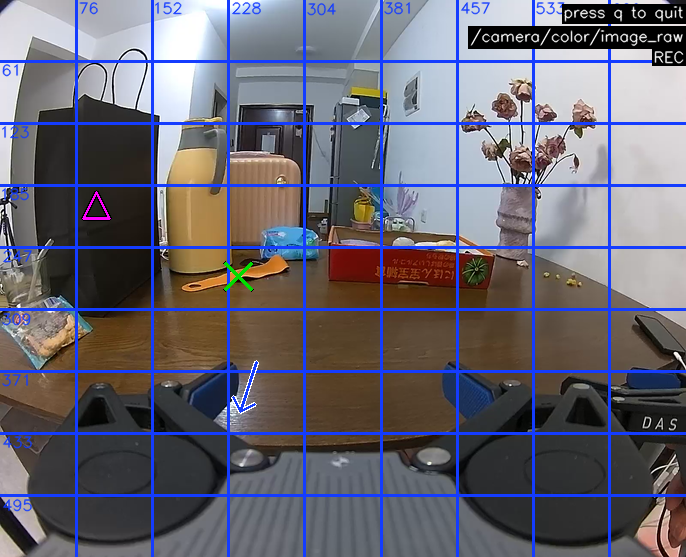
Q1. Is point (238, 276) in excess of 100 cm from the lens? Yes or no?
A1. No

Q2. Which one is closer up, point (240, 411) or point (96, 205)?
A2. Point (240, 411)

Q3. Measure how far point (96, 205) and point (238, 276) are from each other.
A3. 29.6 cm

